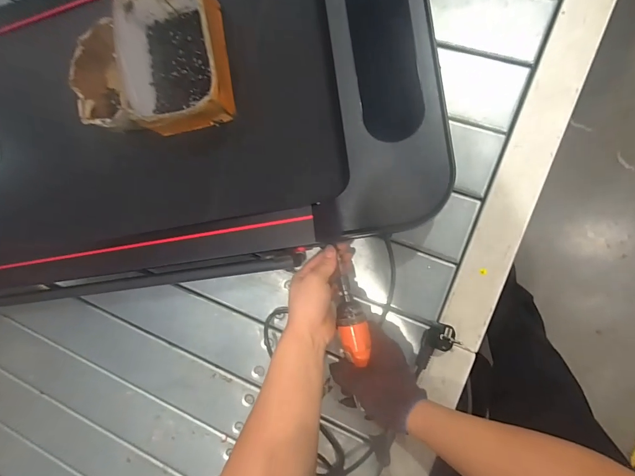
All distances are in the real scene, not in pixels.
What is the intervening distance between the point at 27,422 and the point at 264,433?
2.339 feet

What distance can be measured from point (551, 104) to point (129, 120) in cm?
58.6

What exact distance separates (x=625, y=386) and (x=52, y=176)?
6.330 ft

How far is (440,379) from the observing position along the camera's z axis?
0.507 metres

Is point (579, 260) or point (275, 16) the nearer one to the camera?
point (275, 16)

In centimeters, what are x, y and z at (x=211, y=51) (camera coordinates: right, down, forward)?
(-13.3, -23.7, 43.5)

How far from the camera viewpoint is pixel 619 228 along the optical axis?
3.627ft

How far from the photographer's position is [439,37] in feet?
1.656

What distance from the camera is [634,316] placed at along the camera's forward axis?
1101 millimetres

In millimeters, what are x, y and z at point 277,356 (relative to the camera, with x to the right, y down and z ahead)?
(-46, 139, 407)

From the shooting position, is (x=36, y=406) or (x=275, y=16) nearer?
(x=275, y=16)

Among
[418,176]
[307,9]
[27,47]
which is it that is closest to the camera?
[418,176]

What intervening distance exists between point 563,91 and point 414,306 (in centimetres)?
36.8

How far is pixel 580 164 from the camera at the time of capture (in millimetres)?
1110

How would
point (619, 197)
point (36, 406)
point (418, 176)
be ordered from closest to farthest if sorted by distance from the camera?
point (418, 176)
point (36, 406)
point (619, 197)

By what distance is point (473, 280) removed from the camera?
1.639ft

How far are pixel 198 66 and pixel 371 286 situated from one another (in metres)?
0.420

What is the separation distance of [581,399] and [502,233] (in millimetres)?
558

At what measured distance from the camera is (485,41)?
1.637 feet

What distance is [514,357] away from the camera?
2.916 ft

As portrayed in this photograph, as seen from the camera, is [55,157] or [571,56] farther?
[55,157]

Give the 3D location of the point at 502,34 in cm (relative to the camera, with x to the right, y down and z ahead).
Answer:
(27.2, -29.8, 49.5)

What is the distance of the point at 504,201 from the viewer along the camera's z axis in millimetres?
486
